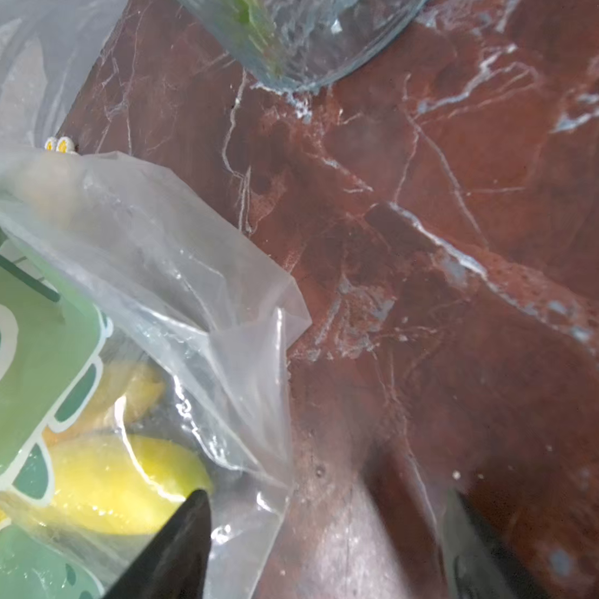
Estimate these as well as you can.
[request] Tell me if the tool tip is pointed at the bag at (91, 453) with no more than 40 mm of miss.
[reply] no
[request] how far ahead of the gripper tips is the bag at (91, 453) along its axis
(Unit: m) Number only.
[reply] 0.030
